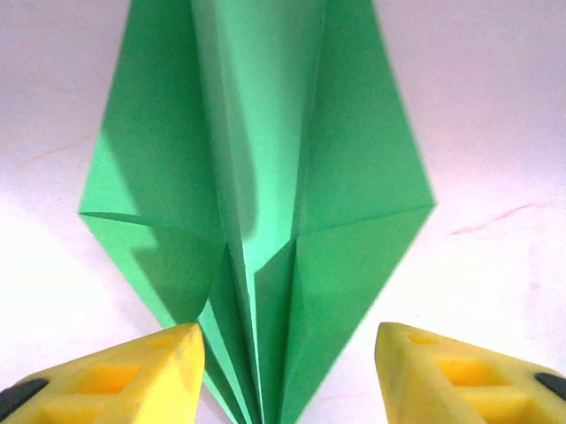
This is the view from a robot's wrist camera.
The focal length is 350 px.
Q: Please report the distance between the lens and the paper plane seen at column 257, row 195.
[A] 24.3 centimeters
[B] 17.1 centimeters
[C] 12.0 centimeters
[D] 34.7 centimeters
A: C
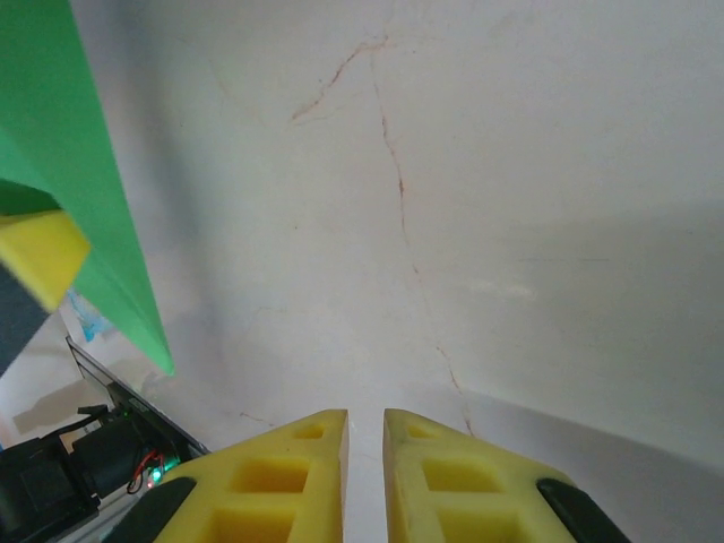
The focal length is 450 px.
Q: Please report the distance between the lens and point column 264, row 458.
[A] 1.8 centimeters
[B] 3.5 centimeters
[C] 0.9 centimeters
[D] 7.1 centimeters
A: D
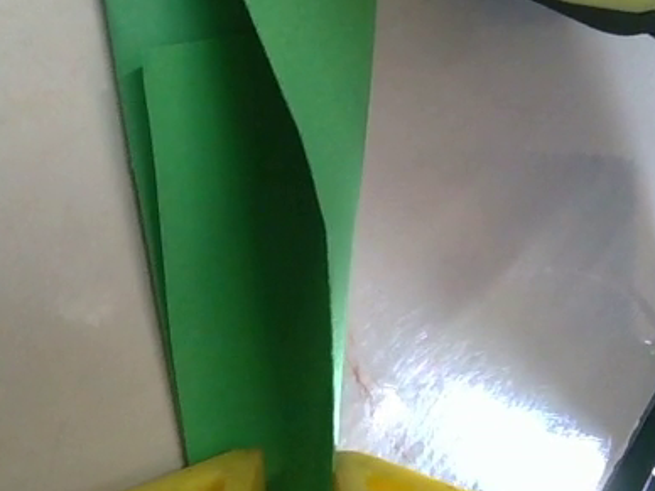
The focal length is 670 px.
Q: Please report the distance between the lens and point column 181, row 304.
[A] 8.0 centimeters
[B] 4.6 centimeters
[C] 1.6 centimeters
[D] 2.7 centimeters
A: A
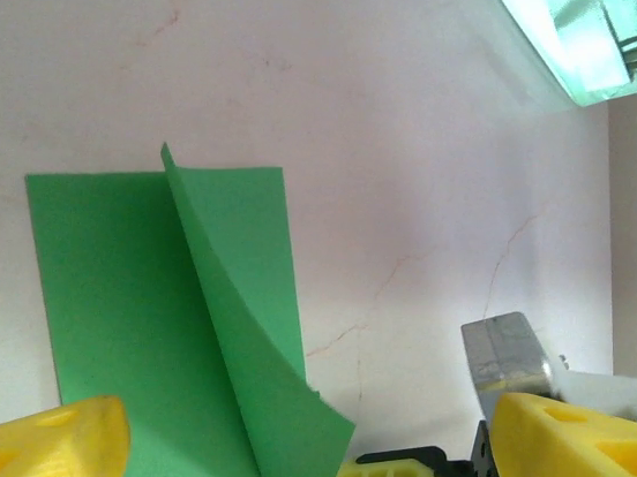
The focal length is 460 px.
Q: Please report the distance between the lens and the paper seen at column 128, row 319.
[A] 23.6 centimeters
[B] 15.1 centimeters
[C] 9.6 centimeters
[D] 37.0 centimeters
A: B
